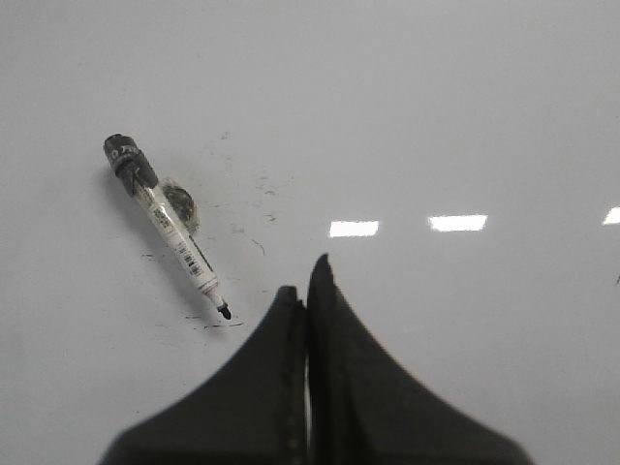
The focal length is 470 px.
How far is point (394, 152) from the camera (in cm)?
33.5
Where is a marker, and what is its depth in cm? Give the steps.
Position in the image: (132, 169)
Edges: (160, 234), (194, 210)
Span in the image = sqrt((194 - 160)^2 + (234 - 210)^2) = 42 px
Physical span: about 2.8 cm
Distance = focal length * physical span / span in the image = 470 * 2.8 / 42 = 31.3 cm
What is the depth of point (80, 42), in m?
0.34
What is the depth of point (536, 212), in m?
0.33
